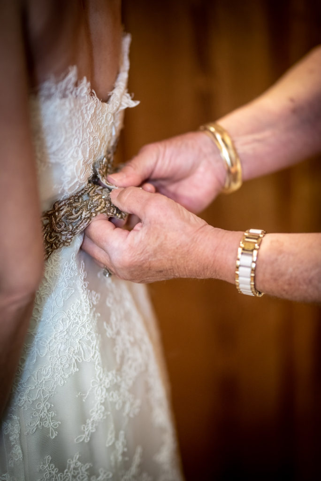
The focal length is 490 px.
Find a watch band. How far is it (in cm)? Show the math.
Pixel: (248, 262)
Edge pixels: (244, 293), (252, 228)
Span in the image = √((252 − 244)² + (293 − 228)²) = 65 px
Actual span ≈ 5.5 cm
Depth = focal length × actual span ÷ span in the image = 490 × 5.5 ÷ 65 = 41.5 cm
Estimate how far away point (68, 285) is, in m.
0.40
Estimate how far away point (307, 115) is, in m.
0.56
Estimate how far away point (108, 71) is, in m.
0.42
